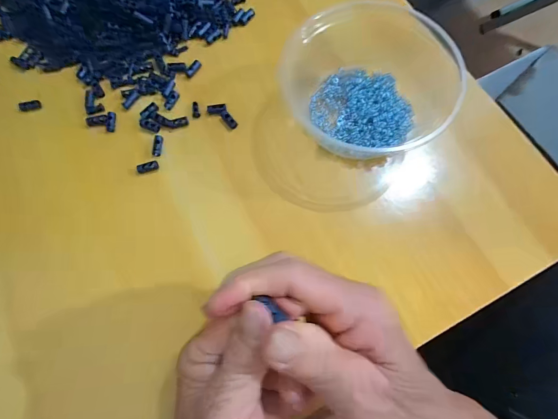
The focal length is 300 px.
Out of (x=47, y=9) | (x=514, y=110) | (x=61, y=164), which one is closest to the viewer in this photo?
(x=61, y=164)

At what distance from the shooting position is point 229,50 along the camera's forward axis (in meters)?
0.311

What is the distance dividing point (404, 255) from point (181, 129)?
23.0 centimetres

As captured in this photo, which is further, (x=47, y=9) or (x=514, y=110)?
(x=514, y=110)

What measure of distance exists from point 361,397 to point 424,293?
14.1 cm

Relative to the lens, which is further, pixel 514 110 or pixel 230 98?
pixel 514 110

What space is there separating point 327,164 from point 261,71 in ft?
0.389

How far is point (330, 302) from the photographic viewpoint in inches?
5.64

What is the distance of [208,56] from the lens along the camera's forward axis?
30.8 cm

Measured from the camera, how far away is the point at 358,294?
145 millimetres

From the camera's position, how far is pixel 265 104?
294mm

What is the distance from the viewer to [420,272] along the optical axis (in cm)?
24.9

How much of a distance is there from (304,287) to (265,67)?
0.246m

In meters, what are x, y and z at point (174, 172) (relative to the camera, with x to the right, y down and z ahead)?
(-0.094, -0.033, 0.273)

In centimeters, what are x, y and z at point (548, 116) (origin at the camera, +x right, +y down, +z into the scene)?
(54.5, -18.8, 61.5)

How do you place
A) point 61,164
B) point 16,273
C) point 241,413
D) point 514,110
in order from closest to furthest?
point 241,413
point 16,273
point 61,164
point 514,110

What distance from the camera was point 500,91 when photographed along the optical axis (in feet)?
2.134

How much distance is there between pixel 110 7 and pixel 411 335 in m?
0.403

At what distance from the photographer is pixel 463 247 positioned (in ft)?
0.823

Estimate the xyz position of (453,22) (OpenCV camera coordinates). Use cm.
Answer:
(53.3, -57.0, 92.6)

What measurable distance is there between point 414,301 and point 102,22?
1.266 feet

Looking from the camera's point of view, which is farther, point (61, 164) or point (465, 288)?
point (61, 164)

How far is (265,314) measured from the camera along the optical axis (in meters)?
0.139
